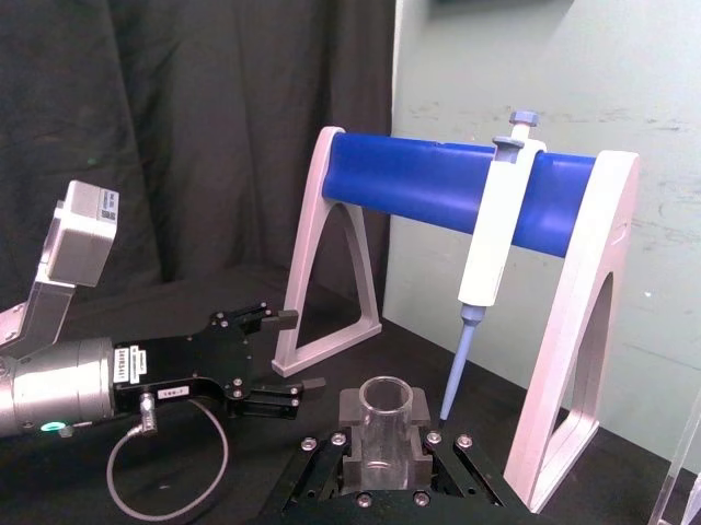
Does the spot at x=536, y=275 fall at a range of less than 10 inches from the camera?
no
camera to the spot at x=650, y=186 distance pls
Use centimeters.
Close to 60 centimeters.
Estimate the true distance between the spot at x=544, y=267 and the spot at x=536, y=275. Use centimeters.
Somewhere around 2 centimeters.
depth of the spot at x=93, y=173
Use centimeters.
About 62 centimeters.
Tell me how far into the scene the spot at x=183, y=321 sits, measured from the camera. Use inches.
Roughly 25 inches from the viewpoint.
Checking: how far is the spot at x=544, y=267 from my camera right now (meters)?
The spot at x=544, y=267 sits about 0.75 meters away.
